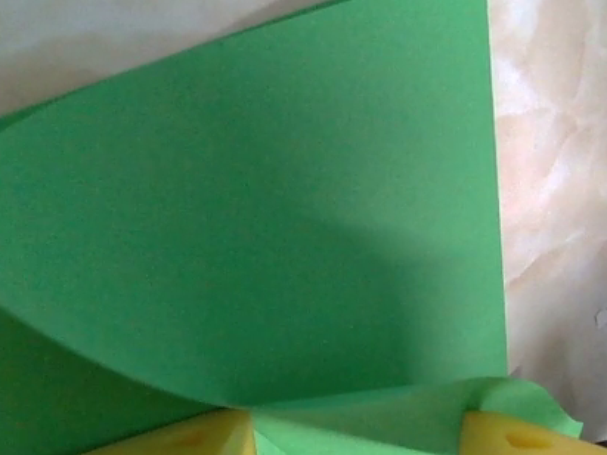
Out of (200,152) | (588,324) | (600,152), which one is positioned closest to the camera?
(200,152)

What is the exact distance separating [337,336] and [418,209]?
0.026m

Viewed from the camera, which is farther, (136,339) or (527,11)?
(527,11)

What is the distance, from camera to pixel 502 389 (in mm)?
90

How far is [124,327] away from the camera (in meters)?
0.075

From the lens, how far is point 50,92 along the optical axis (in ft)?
0.213

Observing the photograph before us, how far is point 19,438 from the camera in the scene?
0.072 m

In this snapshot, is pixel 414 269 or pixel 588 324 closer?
pixel 414 269

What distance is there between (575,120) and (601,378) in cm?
9.2

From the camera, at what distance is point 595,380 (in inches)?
6.78

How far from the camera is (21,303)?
6.8 centimetres

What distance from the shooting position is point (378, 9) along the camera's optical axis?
0.084 meters

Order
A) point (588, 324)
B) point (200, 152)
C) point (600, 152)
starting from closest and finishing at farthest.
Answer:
1. point (200, 152)
2. point (600, 152)
3. point (588, 324)

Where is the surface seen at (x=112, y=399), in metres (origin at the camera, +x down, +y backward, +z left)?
(0.022, -0.078, 0.025)

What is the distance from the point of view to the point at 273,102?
0.258ft

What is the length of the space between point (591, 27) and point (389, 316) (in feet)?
0.251

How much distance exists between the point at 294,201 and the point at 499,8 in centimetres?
5.4

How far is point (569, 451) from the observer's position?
0.241 ft

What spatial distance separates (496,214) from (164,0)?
76 mm

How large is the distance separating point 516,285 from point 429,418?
52 mm

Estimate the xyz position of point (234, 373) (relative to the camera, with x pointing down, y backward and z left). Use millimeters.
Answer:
(22, -87, 10)

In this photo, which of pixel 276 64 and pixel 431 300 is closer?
pixel 276 64

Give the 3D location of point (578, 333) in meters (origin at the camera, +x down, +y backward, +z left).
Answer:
(0.030, -0.156, -0.077)
